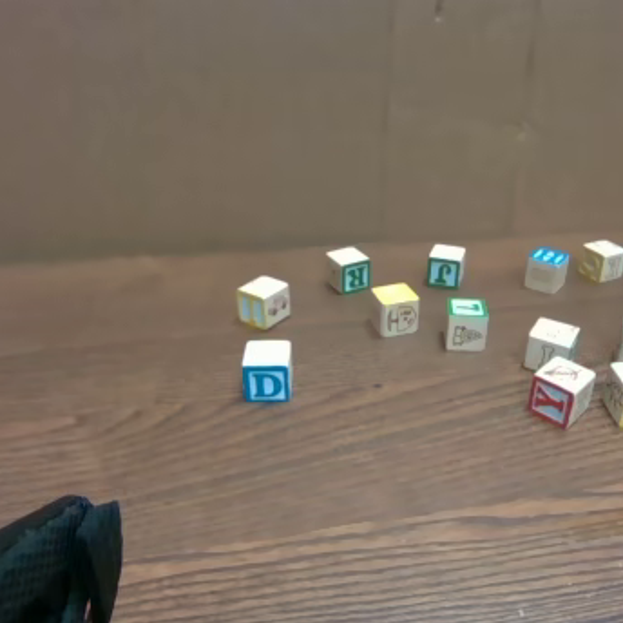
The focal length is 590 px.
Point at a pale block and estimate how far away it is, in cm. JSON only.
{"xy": [562, 379], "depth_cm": 37.2}
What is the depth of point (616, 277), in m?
0.570
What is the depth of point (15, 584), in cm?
7.7
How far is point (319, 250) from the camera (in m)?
0.607
